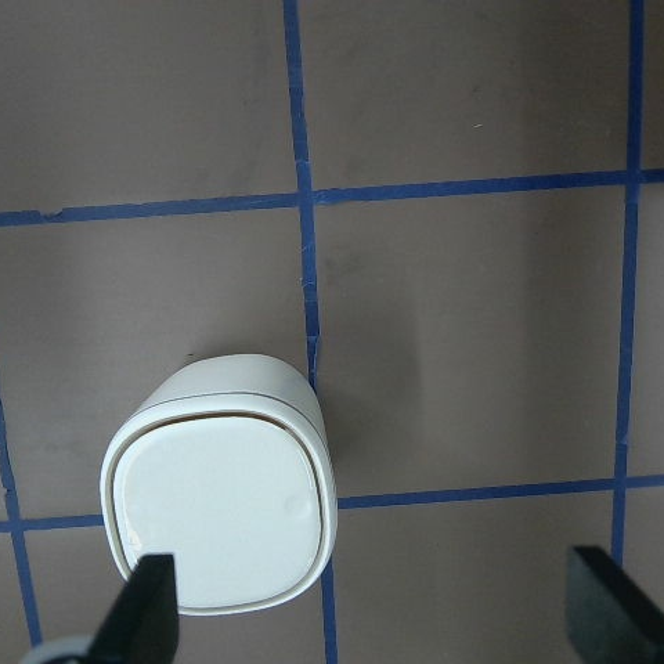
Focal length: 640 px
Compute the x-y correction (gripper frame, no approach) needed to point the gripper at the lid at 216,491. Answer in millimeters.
69 millimeters left, then 46 millimeters down
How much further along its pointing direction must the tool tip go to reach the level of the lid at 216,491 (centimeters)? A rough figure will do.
19 centimeters
